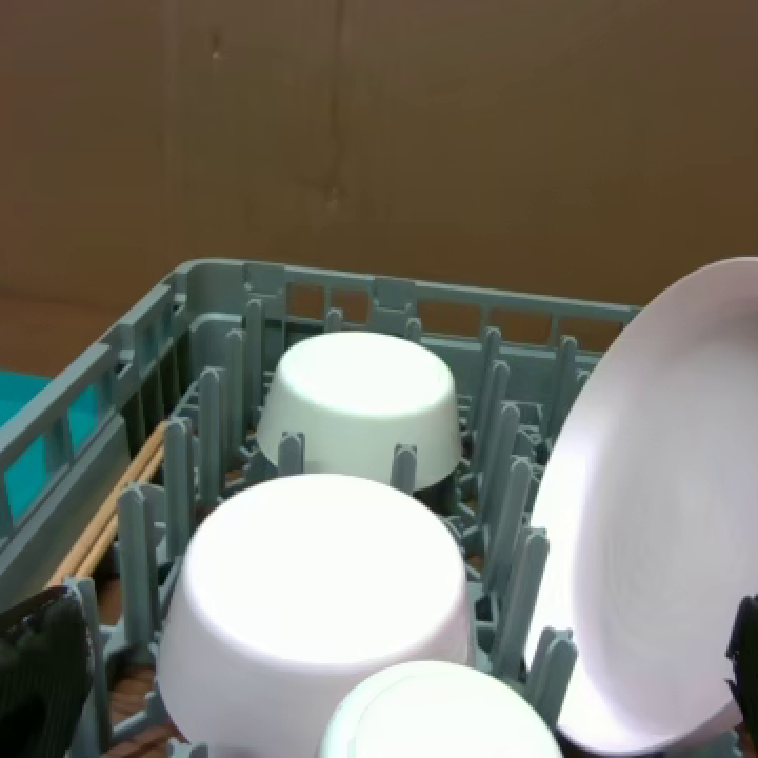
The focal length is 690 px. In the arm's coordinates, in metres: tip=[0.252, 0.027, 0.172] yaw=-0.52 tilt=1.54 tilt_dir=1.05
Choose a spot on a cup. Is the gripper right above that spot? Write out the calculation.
Cup: pixel (321, 592)
Going straight down, the gripper lands: below the image
Gap right in the image ≈ -0.020 m
Gap up in the image ≈ 0.099 m
Image right, in the arm's axes = (cos(yaw), sin(yaw)) = (cos(-0.52), sin(-0.52)) = (0.868, -0.497)
Image up, in the arm's axes = (-sin(yaw), cos(yaw)) = (0.497, 0.868)
Move = gap right × image right + gap up × image up = -0.020 × (0.868, -0.497) + 0.099 × (0.497, 0.868) = (0.032, 0.096) m
Goal = tip + move = (0.252, 0.027) + (0.032, 0.096) = (0.284, 0.123) m
Length of the move = √(0.032² + 0.096²) = 0.101 m
Lined up (within 0.02 m)? 0.101 ≥ 0.02, so no
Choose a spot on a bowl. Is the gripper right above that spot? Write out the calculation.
Bowl: pixel (363, 386)
Going straight down, the gripper lands: below the image
Gap right in the image ≈ -0.017 m
Gap up in the image ≈ 0.249 m
Image right, in the arm's axes = (cos(yaw), sin(yaw)) = (cos(-0.52), sin(-0.52)) = (0.868, -0.497)
Image up, in the arm's axes = (-sin(yaw), cos(yaw)) = (0.497, 0.868)
Move = gap right × image right + gap up × image up = -0.017 × (0.868, -0.497) + 0.249 × (0.497, 0.868) = (0.109, 0.225) m
Goal = tip + move = (0.252, 0.027) + (0.109, 0.225) = (0.361, 0.252) m
Length of the move = √(0.109² + 0.225²) = 0.250 m
Lined up (within 0.02 m)? 0.250 ≥ 0.02, so no
